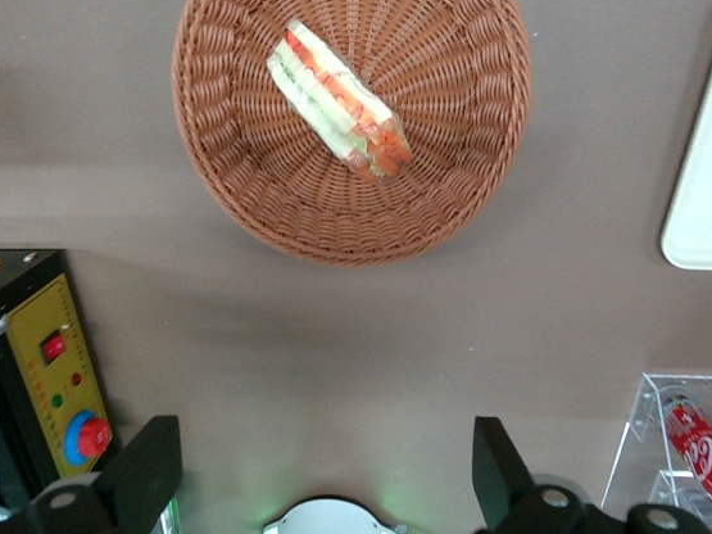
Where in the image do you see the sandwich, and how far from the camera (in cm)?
[340,100], 36.0 cm

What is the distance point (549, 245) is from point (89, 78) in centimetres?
47.9

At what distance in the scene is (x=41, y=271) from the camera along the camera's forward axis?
506 millimetres

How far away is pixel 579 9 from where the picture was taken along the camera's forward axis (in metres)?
0.420

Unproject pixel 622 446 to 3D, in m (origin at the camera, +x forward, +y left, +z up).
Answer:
(0.617, -0.337, -0.226)

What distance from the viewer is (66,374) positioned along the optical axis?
1.776ft

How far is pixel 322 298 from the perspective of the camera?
1.815 feet

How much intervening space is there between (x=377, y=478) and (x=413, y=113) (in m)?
0.473

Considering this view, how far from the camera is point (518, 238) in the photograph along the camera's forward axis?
20.10 inches

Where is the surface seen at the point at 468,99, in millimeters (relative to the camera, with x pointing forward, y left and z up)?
(446, -102, 151)

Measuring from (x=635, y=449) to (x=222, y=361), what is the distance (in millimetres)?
527

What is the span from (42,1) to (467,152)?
40.0 centimetres

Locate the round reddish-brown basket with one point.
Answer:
(467, 157)

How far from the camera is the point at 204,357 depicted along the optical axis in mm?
596

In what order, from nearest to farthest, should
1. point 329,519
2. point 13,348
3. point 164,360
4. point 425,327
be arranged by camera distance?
point 13,348, point 425,327, point 164,360, point 329,519

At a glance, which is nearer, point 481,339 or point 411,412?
point 481,339

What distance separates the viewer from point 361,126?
0.348m

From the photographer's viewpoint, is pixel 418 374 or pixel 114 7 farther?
pixel 418 374

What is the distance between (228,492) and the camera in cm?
68.9

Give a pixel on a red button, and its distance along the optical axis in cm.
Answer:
(94,437), 57.5 cm
